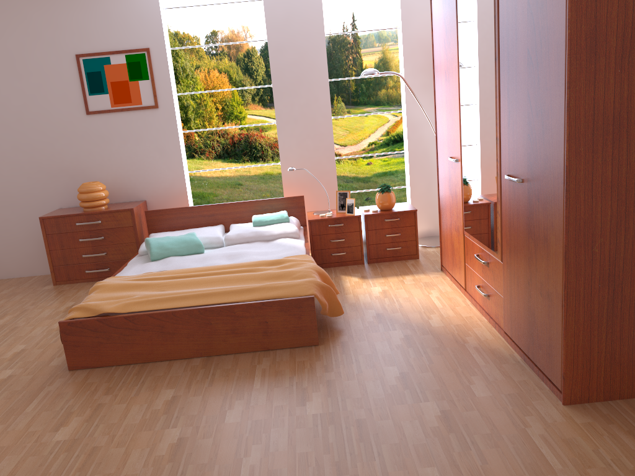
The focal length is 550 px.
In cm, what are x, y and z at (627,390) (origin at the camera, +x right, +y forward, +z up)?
(131, 233, -65)

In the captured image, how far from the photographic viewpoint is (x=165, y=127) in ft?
16.4

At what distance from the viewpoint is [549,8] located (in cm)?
212

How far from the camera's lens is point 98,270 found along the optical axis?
483cm

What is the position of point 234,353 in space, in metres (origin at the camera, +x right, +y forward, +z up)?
(-0.47, 3.13, -0.66)

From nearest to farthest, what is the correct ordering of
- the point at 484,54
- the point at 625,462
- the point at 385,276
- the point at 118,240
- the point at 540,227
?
the point at 625,462, the point at 540,227, the point at 484,54, the point at 385,276, the point at 118,240

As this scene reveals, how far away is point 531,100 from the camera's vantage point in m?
2.36

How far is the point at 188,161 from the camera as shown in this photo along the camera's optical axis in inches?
277

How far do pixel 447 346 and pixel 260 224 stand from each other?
2118 millimetres

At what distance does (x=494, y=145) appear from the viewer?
284cm

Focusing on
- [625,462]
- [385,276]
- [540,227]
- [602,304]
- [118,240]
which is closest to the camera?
[625,462]

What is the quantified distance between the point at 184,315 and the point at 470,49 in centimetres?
218

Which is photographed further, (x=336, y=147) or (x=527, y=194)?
(x=336, y=147)

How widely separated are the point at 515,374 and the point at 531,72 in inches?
54.5

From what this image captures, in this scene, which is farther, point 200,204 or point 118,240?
point 200,204

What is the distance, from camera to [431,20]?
12.6 feet

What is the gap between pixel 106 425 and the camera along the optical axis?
2.51m

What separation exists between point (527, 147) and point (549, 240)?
44 cm

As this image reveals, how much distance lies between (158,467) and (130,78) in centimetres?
371

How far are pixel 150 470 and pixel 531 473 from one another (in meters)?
1.43

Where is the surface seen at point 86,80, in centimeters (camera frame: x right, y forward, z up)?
(-204, 487, 139)

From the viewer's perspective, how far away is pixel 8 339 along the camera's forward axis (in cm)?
368

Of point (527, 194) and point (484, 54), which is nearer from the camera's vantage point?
point (527, 194)
